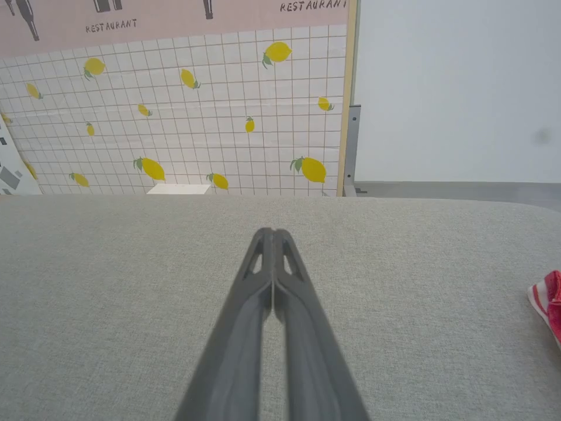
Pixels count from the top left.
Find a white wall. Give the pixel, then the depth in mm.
(x=491, y=88), 962 millimetres
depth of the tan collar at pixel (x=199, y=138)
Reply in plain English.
I can't spot any tan collar.
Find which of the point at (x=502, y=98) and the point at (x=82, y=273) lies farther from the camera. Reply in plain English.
The farther one is the point at (x=502, y=98).
